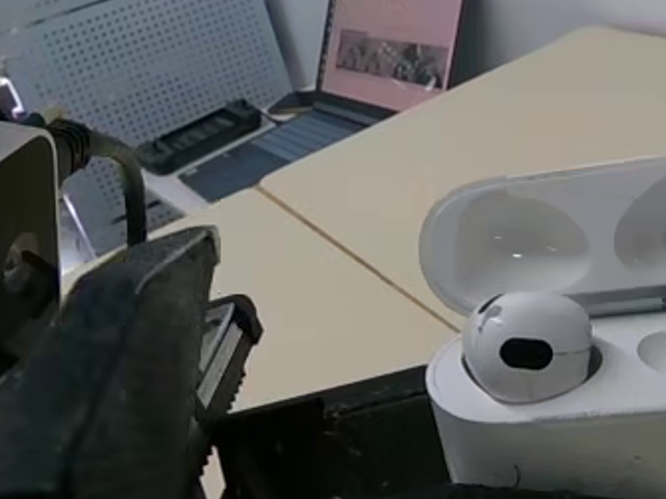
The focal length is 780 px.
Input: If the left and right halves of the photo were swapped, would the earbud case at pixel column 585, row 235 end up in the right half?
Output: No
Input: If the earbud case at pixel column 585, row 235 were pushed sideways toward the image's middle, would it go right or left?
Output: Left
